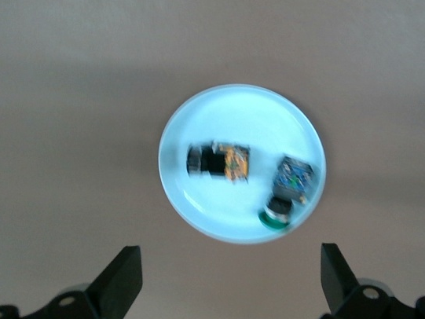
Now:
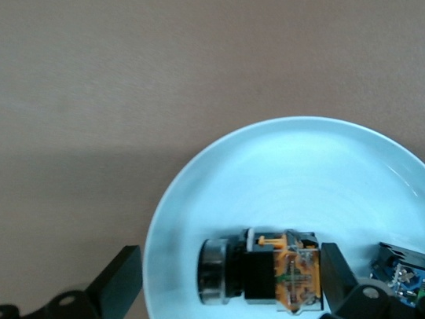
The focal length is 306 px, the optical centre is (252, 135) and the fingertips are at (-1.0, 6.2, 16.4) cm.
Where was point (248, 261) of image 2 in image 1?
[213, 157]
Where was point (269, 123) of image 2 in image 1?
[228, 87]
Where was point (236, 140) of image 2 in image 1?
[210, 94]
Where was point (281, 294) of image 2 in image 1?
[228, 173]
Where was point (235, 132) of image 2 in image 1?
[210, 90]
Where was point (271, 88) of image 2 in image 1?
[233, 65]
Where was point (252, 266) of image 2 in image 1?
[215, 159]
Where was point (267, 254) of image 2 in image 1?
[223, 155]
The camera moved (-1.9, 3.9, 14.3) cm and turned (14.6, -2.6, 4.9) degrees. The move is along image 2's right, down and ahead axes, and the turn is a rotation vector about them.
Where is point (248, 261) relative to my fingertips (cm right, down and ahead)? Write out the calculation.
In image 1: (213, 157)
Lens distortion: small
Corrected for the turn = (213, 157) rotated by (-14.6, 2.6, -4.9) degrees = (231, 241)
Shift in y = 241 - 261 = -20 px
Pixels from centre = 241 - 135 = 106 px
Depth = (focal length * move down - pixels from centre * move ahead) / shift = (306 * 3.9 - 106 * 14.3) / (-20) = (1193.4 - 1515.8) / (-20) = -322.4 / (-20) = 16.1 cm
Right of the camera = (x - centre x) * depth / focal length = (248 - 252) * 16.1 / 306 = -0.2 cm
Down from the camera = (y - centre y) * depth / focal length = (261 - 135) * 16.1 / 306 = 6.6 cm
From the fingertips = (right, down, depth) - fingertips = (-0.2, 6.6, 16.1) - (-1.0, 6.2, 16.4) = (0.8, 0.4, -0.3) cm
Would closing now pinch that exact spot? yes
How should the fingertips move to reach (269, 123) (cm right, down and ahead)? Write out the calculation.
In image 1: (228, 87)
Lens distortion: small
Corrected for the turn = (228, 87) rotated by (-14.6, 2.6, -4.9) degrees = (241, 167)
Shift in y = 167 - 123 = 44 px
Pixels from centre = 167 - 135 = 32 px
Depth = (focal length * move down - pixels from centre * move ahead) / shift = (306 * 3.9 - 32 * 14.3) / 44 = (1193.4 - 457.6) / 44 = 735.8 / 44 = 16.7 cm
Right of the camera = (x - centre x) * depth / focal length = (269 - 252) * 16.7 / 306 = 0.9 cm
Down from the camera = (y - centre y) * depth / focal length = (123 - 135) * 16.7 / 306 = -0.7 cm
From the fingertips = (right, down, depth) - fingertips = (0.9, -0.7, 16.7) - (-1.0, 6.2, 16.4) = (1.9, -6.9, 0.3) cm
Would closing now pinch that exact spot? no
